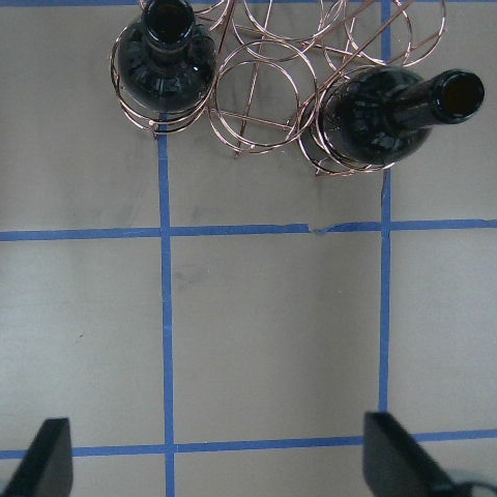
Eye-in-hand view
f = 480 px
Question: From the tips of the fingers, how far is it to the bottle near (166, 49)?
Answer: 0.188 metres

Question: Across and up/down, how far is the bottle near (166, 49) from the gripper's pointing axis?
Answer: left by 0.019 metres and up by 0.154 metres

